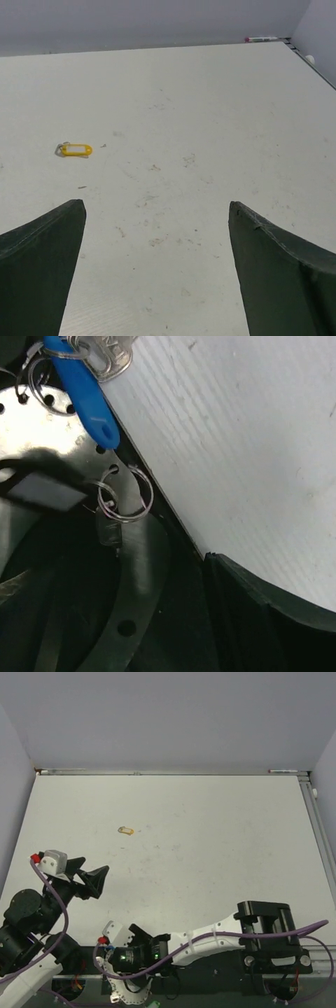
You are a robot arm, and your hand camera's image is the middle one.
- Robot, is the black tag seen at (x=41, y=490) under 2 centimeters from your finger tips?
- no
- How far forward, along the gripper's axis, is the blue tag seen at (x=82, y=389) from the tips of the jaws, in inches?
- 1.4 inches more.
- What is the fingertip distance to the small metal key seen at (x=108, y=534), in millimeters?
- Around 16 millimeters to the small metal key seen at (x=108, y=534).
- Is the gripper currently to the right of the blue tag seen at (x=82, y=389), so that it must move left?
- yes
